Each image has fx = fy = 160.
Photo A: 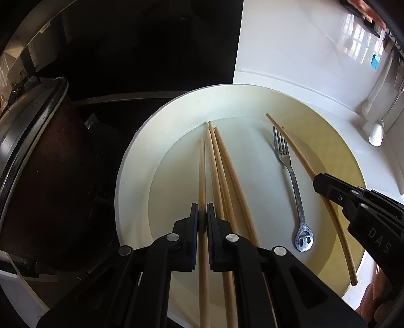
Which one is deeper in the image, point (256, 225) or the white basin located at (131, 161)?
point (256, 225)

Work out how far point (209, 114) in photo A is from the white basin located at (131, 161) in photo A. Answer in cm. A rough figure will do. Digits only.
13

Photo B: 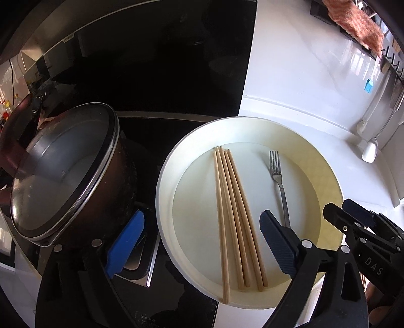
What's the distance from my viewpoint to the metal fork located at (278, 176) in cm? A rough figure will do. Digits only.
25

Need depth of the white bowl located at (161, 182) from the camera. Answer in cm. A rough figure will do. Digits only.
18

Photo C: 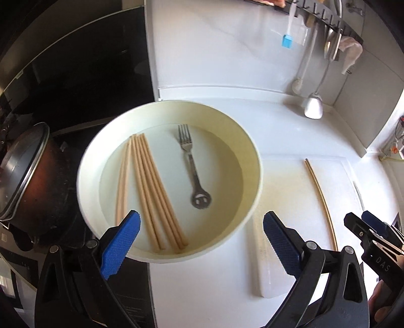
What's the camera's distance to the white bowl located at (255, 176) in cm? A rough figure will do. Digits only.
22

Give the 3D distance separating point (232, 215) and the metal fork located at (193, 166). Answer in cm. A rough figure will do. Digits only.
10

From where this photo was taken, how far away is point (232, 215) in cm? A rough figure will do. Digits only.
22

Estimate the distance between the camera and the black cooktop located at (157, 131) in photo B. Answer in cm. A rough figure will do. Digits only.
34

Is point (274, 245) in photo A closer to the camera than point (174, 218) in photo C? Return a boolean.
True

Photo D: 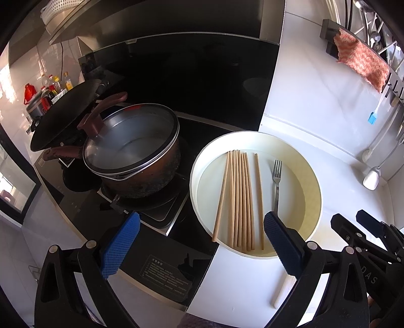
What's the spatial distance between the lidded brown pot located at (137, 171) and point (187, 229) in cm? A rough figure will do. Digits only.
17

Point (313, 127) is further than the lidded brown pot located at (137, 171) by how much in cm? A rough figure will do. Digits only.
21

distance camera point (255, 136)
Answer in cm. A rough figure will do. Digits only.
36

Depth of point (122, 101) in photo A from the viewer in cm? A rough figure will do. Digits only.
30

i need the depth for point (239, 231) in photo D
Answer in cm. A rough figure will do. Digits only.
27

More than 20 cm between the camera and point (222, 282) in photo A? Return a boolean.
False

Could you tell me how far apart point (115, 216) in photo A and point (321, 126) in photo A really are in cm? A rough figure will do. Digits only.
27

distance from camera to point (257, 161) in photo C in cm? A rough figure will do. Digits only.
22

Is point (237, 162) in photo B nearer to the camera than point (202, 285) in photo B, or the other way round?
point (202, 285) in photo B

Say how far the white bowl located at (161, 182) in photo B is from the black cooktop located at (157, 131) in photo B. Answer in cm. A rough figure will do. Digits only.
20

